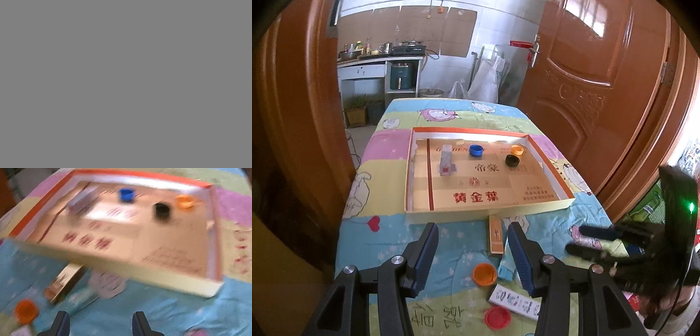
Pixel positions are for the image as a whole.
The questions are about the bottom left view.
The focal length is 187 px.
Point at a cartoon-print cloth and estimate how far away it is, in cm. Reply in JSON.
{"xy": [181, 312], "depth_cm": 18.7}
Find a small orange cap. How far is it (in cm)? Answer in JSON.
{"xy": [185, 201], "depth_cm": 28.2}
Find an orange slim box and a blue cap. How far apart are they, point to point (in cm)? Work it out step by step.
Orange slim box: pixel (64, 283), depth ≈ 21.6 cm
Blue cap: pixel (126, 194), depth ≈ 31.0 cm
Gap across the image ≈ 17.1 cm
Depth gap = 31.0 - 21.6 = 9.4 cm
Straight-line distance = sqrt(gap across the image^2 + depth gap^2) = sqrt(17.1^2 + 9.4^2) = 19.5 cm
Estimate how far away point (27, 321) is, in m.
0.20
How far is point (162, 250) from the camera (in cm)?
24.0
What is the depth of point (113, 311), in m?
0.20
